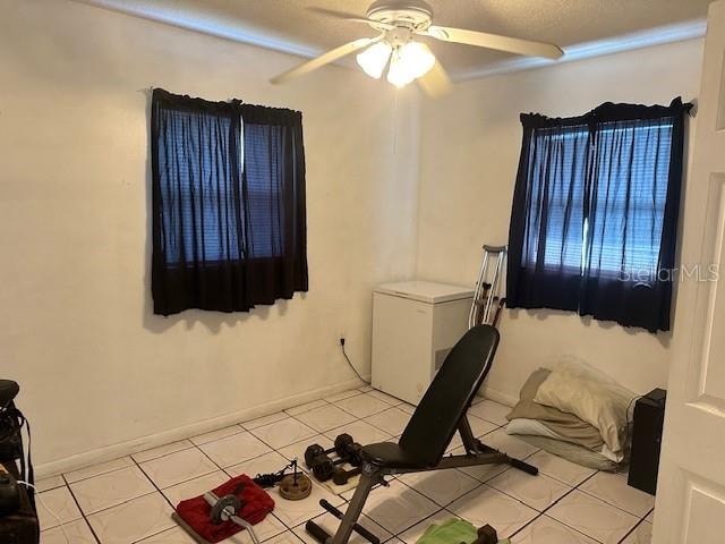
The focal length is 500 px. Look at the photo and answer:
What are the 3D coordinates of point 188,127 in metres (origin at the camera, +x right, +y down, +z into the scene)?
(-1.03, -0.86, 2.96)

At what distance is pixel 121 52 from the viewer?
9.00 feet

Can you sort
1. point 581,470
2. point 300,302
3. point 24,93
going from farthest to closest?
point 300,302 > point 581,470 > point 24,93

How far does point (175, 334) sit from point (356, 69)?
2325mm

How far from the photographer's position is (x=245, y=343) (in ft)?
11.3

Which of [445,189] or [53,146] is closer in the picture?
[53,146]

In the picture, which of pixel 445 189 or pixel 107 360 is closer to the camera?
pixel 107 360

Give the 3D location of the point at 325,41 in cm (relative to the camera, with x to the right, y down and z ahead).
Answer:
(-24, -149, 324)

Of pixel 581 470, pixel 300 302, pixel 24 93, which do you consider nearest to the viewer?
pixel 24 93

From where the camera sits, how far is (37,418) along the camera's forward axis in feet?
8.81

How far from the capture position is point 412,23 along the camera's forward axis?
6.72 ft

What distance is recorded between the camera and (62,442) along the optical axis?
278 cm

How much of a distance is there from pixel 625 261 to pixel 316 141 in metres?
2.22

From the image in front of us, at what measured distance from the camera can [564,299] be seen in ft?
11.3

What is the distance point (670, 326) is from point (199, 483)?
287cm

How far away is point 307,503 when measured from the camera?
2.58 m

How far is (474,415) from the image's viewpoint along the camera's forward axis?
3.74 m

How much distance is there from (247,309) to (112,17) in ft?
6.03

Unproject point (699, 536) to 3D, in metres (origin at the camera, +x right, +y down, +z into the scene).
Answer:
(1.09, 0.86, 1.62)

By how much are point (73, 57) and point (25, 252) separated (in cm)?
104

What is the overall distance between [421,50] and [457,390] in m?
1.61

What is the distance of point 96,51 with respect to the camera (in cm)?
267

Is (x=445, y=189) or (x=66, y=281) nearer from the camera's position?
(x=66, y=281)
